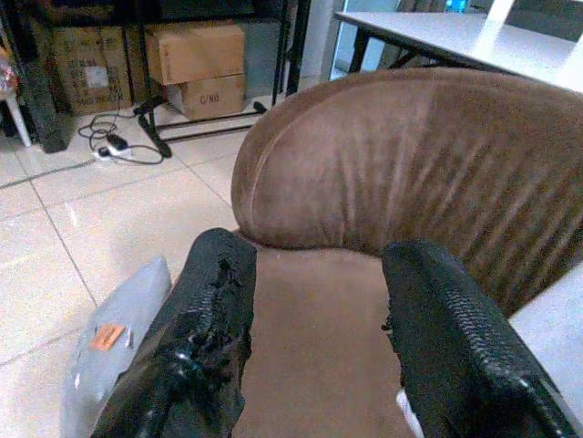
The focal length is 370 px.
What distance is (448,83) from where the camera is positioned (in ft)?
2.135

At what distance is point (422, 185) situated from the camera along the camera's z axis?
654 mm

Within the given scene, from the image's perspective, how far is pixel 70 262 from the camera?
3.599 feet

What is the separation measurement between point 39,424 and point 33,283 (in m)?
0.404

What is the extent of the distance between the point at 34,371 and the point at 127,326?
476 mm

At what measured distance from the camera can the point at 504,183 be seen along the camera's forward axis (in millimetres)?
587

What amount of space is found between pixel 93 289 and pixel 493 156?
1028 millimetres

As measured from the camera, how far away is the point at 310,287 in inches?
24.78

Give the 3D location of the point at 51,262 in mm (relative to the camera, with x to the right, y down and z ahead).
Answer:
(-710, 133, 1089)

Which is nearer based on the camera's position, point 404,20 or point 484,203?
point 484,203

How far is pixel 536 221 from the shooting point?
0.559 meters

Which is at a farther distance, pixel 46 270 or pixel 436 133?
pixel 46 270

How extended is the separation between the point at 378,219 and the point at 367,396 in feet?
1.058

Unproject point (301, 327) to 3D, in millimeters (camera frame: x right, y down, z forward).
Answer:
(13, 165, 555)

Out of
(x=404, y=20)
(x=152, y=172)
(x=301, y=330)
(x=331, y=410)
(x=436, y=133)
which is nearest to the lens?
(x=331, y=410)

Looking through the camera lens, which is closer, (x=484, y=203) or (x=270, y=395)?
(x=270, y=395)

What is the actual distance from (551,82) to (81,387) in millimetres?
914

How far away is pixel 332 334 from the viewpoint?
0.555 metres

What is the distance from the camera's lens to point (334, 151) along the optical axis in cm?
65.1

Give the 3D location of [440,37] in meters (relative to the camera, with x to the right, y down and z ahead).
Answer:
(0.344, -0.416, 0.861)

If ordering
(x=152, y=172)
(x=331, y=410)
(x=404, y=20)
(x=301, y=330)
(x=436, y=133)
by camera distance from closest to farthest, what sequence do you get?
1. (x=331, y=410)
2. (x=301, y=330)
3. (x=436, y=133)
4. (x=404, y=20)
5. (x=152, y=172)

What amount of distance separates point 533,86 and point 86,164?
1.498 metres

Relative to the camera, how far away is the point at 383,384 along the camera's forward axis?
0.502m
